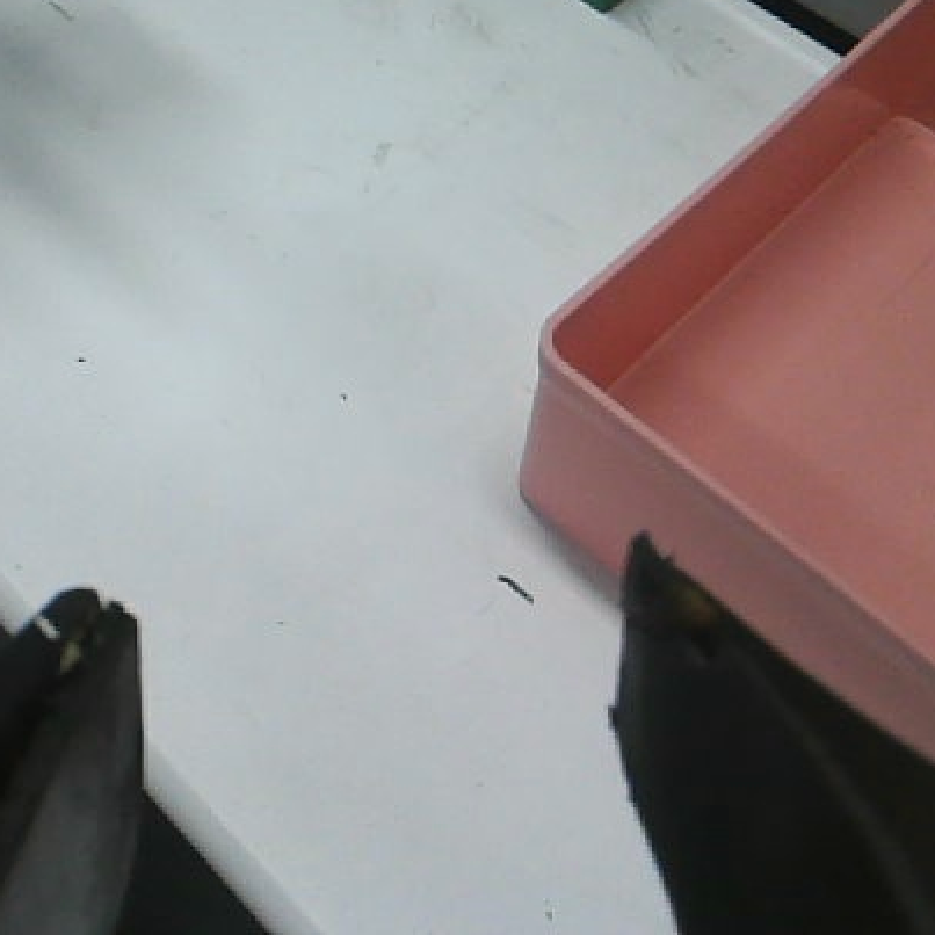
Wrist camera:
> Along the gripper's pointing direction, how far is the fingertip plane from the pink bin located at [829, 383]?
Roughly 34.4 centimeters ahead of the tips.
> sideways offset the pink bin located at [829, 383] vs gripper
Close to 19.2 centimeters to the right.
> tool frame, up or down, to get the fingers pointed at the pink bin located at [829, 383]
You'd move down.
